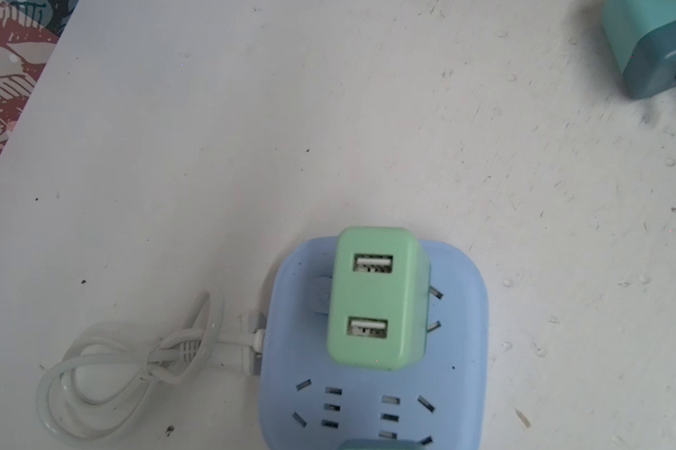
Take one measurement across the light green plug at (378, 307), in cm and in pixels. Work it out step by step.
Physical size ≈ 3.9 cm
Edges: (373, 368), (385, 227)
Size in the image = √((385 - 373)² + (368 - 227)²) = 142 px
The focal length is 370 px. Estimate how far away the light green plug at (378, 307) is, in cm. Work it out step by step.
Depth = focal length · physical size / size in the image = 370 · 3.9 / 142 = 10.2 cm
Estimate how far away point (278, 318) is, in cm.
16.7
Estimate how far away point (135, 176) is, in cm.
25.1
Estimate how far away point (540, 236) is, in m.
0.171
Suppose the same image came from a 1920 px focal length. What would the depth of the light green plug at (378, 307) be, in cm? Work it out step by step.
Depth = focal length · physical size / size in the image = 1920 · 3.9 / 142 = 52.7 cm
